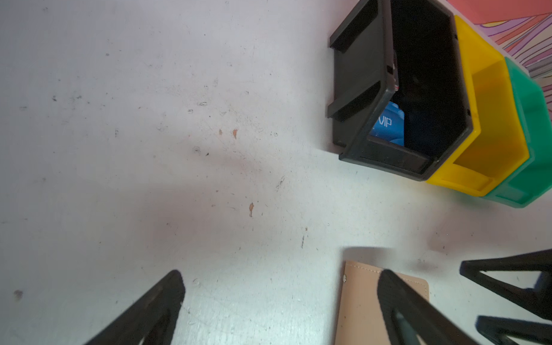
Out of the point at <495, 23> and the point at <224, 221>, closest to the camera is the point at <224, 221>.
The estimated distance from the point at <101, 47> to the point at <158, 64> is 0.037 metres.
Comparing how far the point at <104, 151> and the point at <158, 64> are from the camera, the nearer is the point at <104, 151>.
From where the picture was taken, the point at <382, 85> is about 0.152 metres away.
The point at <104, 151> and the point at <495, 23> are 0.820 metres apart.
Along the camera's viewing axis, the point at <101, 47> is 0.149 metres out.
